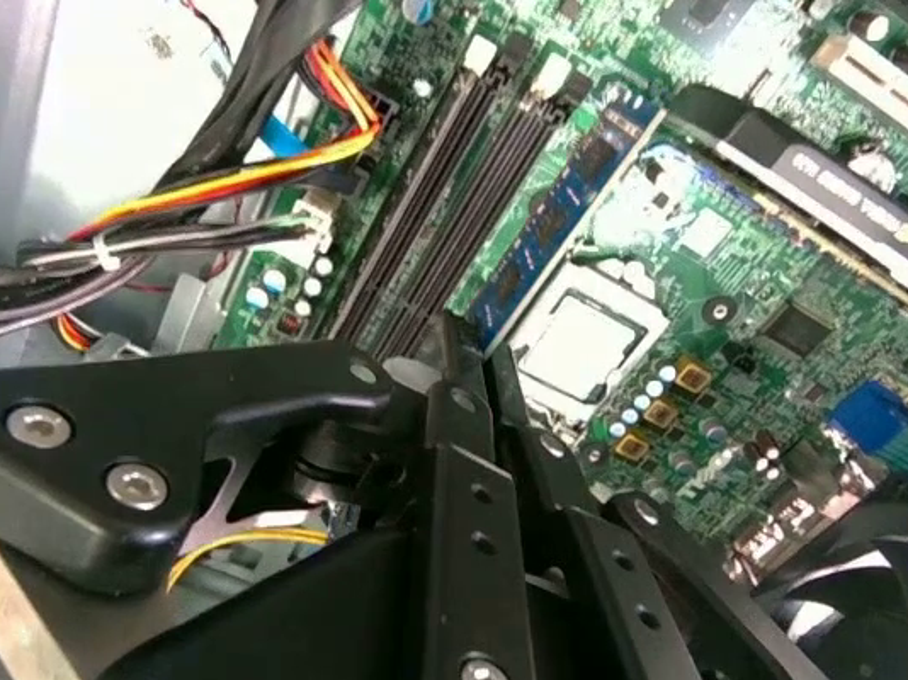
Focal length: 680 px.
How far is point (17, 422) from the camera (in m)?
0.073
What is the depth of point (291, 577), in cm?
7.7
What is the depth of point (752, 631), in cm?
10.1
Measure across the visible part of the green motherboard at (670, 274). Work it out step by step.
True size ≈ 19.9 cm
Edge pixels: (240, 274), (903, 274)
Size in pixels = 903 - 240 = 663 px
